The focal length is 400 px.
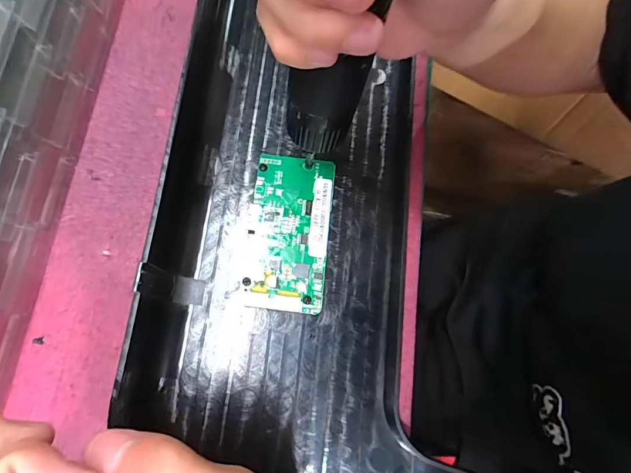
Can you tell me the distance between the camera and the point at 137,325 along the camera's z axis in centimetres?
22.5

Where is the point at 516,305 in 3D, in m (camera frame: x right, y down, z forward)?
(0.195, 0.068, 0.407)

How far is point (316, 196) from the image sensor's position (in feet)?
0.816

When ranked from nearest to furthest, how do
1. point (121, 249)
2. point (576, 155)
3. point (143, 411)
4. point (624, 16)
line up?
point (143, 411) → point (121, 249) → point (624, 16) → point (576, 155)

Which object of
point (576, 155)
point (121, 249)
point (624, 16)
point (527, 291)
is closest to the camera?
point (121, 249)

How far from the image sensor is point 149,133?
10.31 inches

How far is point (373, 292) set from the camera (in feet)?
0.796

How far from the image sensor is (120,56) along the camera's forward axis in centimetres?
27.4

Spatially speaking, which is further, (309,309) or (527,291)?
(527,291)

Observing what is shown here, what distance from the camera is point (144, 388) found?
216 millimetres

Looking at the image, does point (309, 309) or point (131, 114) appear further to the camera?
point (131, 114)

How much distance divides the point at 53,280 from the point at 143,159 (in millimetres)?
93

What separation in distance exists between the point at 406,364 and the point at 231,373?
0.100 metres

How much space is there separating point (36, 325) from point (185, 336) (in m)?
0.087

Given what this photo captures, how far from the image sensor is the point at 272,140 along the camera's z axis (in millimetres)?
251

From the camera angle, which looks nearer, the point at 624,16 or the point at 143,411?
the point at 143,411

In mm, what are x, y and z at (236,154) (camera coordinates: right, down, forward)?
(-51, -52, 253)

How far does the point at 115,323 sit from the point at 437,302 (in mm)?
321

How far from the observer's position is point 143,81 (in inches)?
10.72

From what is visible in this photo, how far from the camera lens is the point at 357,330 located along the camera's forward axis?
0.775 feet

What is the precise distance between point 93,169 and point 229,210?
95 millimetres

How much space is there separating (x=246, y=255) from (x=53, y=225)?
0.409ft

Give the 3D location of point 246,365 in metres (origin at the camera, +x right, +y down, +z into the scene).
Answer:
(-0.040, 0.073, 0.226)
